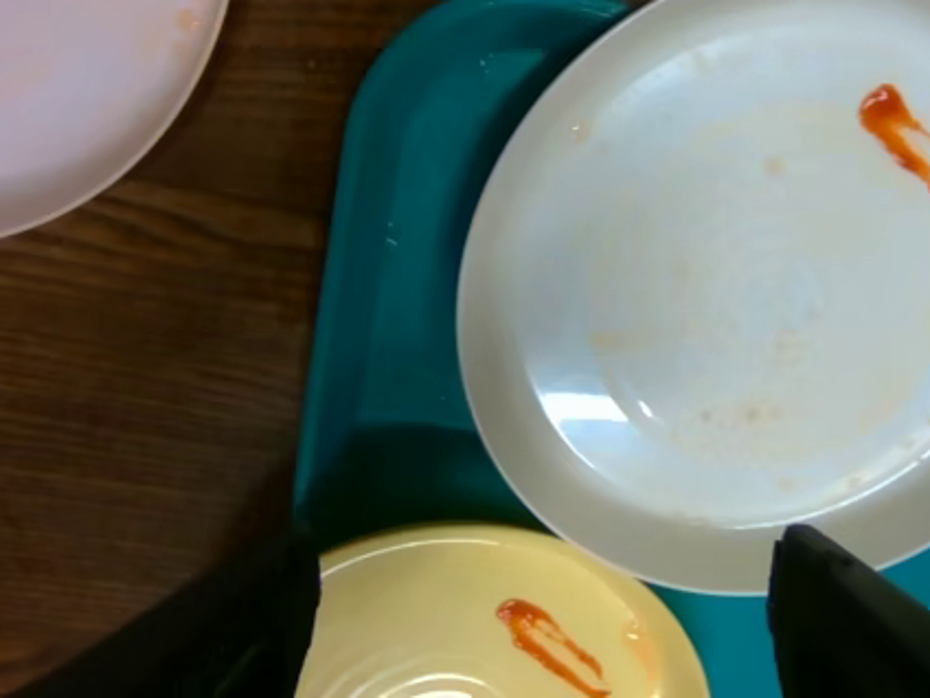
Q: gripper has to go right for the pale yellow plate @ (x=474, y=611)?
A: no
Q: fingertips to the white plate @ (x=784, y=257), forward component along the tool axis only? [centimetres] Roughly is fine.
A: 13 centimetres
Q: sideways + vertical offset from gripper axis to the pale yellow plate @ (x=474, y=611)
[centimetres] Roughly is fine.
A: 2 centimetres left and 13 centimetres down
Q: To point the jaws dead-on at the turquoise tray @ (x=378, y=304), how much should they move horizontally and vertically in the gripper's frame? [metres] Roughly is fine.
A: 0.05 metres left and 0.02 metres down
